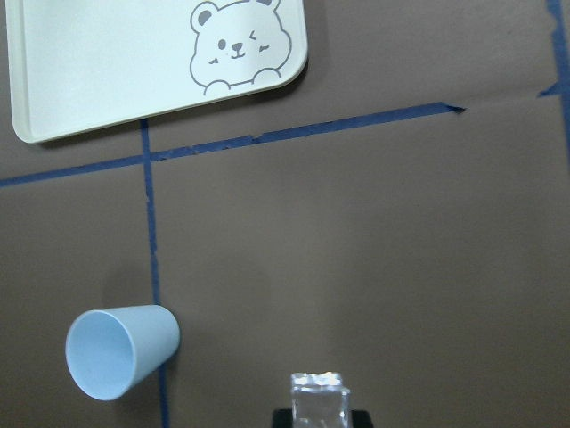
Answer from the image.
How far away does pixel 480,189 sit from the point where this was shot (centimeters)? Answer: roughly 33 cm
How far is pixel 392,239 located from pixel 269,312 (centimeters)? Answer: roughly 13 cm
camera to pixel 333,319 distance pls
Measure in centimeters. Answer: roughly 37 cm
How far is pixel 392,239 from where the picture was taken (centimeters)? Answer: roughly 36 cm
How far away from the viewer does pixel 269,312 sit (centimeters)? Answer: roughly 39 cm
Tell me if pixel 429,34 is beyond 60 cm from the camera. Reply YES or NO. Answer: NO
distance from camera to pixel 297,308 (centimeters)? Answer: roughly 38 cm
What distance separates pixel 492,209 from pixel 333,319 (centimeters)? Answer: roughly 16 cm
